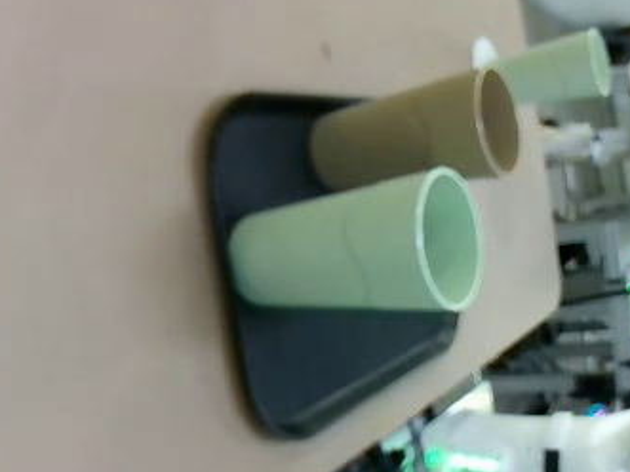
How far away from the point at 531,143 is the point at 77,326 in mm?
825

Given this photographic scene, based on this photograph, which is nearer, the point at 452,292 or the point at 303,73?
the point at 452,292

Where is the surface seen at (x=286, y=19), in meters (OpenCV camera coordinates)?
(-0.027, -0.181, 0.566)

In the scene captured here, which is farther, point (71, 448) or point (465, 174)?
point (465, 174)

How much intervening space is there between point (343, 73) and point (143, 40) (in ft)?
0.772

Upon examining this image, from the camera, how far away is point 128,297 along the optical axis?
417 mm

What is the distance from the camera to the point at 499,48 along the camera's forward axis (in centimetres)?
96.2

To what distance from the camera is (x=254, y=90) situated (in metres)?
0.510

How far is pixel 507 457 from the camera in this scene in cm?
92.8

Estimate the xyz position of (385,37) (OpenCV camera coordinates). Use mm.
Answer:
(69, -206, 695)

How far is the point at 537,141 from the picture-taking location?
3.460 ft

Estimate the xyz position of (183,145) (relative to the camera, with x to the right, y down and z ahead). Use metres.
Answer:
(-0.090, -0.061, 0.465)

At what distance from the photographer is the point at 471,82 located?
48.3 cm

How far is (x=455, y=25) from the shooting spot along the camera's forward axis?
84.5cm

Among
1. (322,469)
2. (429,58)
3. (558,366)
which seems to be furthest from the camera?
(558,366)

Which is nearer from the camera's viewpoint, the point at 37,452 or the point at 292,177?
the point at 37,452

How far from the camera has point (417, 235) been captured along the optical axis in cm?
38.0

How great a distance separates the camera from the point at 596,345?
99.18 inches

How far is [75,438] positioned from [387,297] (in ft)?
0.663

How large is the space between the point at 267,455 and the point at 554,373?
7.503 ft

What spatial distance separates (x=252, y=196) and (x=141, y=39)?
0.466 feet

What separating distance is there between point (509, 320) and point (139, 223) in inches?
23.37

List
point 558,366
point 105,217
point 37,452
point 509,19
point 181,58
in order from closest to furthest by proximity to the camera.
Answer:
point 37,452
point 105,217
point 181,58
point 509,19
point 558,366
